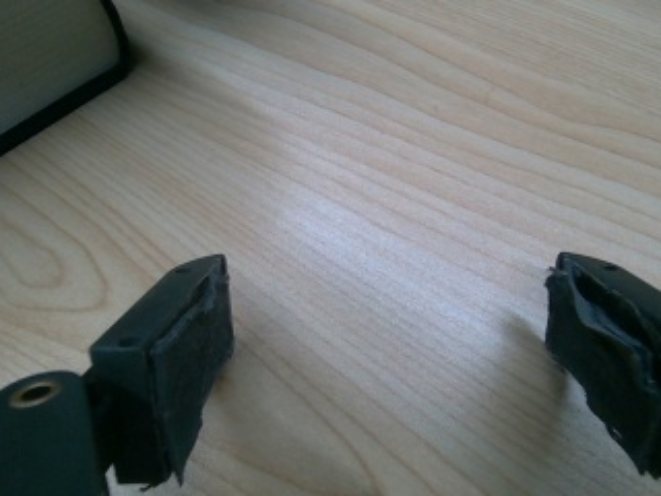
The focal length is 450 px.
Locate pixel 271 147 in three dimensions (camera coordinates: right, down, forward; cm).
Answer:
(-1.7, -3.0, 13.4)

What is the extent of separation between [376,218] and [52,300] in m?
0.083

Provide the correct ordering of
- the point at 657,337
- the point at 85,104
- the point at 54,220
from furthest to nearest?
the point at 85,104 → the point at 54,220 → the point at 657,337

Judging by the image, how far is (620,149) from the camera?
0.130 m

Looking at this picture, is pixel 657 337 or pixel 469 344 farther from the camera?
pixel 469 344

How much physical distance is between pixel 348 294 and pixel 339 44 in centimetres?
9.6

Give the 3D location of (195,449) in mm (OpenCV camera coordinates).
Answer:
(-28, 41, 93)

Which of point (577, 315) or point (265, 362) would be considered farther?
point (265, 362)

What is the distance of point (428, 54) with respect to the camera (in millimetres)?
154

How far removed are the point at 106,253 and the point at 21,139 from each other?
51mm

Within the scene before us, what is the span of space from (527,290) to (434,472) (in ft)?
0.159

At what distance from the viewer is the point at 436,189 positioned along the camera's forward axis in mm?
125

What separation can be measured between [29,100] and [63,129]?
11mm

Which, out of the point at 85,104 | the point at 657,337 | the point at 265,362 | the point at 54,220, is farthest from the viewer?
the point at 85,104

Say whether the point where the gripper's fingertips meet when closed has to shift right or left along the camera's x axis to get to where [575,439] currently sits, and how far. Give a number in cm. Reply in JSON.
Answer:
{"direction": "right", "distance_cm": 3.7}

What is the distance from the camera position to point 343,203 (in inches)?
4.85

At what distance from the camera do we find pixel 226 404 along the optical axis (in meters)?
0.097

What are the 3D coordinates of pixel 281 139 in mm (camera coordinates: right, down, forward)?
(-14, -32, 135)

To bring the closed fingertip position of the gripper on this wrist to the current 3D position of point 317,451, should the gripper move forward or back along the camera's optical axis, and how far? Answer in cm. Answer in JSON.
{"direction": "back", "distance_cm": 2.0}

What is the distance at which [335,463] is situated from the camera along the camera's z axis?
0.298ft

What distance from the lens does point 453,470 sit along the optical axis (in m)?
0.089

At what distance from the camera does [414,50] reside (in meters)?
0.155

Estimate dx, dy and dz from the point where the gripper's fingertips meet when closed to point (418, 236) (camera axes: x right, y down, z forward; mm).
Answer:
(9, -9, 6)

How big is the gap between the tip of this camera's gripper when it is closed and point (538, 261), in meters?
0.039

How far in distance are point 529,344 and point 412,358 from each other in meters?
0.028

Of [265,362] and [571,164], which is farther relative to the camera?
[571,164]

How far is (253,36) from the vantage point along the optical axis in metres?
0.161
